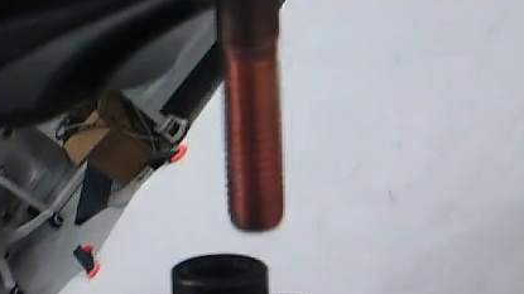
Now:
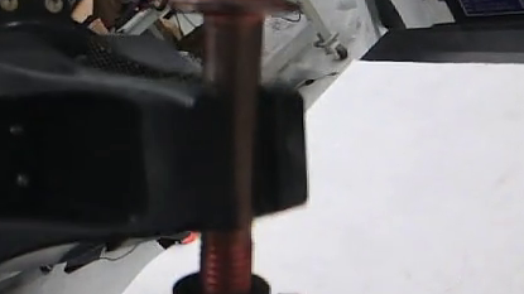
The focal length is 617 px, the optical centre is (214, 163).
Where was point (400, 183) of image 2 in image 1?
[384, 58]
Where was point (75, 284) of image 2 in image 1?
[84, 234]
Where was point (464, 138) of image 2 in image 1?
out of view
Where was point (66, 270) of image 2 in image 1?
[76, 223]
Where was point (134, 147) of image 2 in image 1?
moved
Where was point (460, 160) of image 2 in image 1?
[444, 22]
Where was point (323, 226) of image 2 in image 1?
[309, 117]
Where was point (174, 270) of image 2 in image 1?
[164, 189]
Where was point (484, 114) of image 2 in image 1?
out of view
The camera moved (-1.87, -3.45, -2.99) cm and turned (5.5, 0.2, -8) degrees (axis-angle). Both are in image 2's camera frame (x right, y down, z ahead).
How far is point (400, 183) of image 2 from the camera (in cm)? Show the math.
In image 1: (384, 58)
Lens distortion: small
With the camera's turn undone = (384, 58) rotated by (-5.5, -0.2, 8) degrees = (389, 142)
Parallax in y = 142 - 183 = -41 px
Pixels from centre = 142 - 163 = -21 px
Depth = (focal length × move down - pixels from centre × move ahead) / parallax = (617 × (-3.45) - (-21) × (-2.99)) / (-41) = (-2128.65 - 62.79) / (-41) = -2191.44 / (-41) = 53.4 cm
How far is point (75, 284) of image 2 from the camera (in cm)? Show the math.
In image 1: (84, 234)
Lens distortion: small
With the camera's turn undone = (84, 234) rotated by (-5.5, -0.2, 8) degrees = (67, 275)
Parallax in y = 275 - 284 = -9 px, too small to triangulate
Depth by eye ≈ 240.2 cm
